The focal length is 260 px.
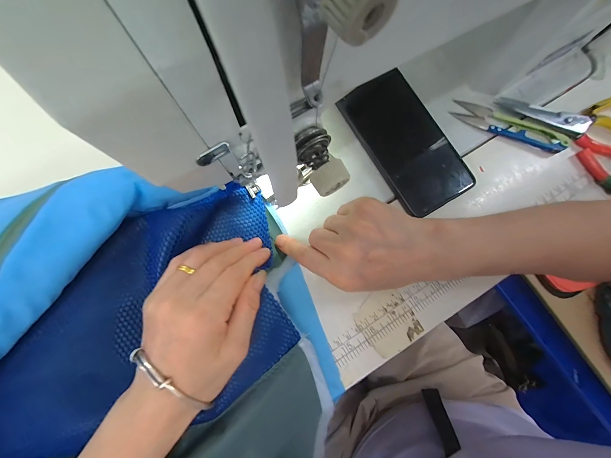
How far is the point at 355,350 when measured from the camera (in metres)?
0.244

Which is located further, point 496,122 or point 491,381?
point 491,381

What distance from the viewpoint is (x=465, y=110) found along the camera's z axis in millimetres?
288

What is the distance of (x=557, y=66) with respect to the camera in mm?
291

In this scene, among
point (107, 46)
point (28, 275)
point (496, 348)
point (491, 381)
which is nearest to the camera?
point (107, 46)

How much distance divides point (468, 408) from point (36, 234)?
512mm

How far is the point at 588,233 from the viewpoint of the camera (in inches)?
8.39

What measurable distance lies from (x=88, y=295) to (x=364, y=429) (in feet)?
1.374

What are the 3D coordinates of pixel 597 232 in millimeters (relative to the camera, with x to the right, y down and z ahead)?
(237, 3, 212)

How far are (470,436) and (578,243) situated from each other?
0.256m

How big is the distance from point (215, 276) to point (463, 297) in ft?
0.733

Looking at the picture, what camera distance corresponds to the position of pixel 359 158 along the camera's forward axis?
0.904ft

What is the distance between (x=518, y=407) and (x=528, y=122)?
1.333 feet

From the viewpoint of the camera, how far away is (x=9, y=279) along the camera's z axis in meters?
0.171

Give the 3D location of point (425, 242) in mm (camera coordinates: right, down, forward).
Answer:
(94, 11, 205)

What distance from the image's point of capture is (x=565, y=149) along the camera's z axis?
10.97 inches

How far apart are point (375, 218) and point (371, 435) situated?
0.369 meters

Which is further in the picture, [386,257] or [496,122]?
[496,122]

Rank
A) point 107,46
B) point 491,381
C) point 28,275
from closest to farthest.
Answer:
point 107,46
point 28,275
point 491,381

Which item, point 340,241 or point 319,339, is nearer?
point 340,241

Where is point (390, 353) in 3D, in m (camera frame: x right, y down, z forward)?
(0.079, 0.116, 0.243)

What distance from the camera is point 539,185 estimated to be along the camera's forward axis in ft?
0.908

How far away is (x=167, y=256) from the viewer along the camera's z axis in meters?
0.217
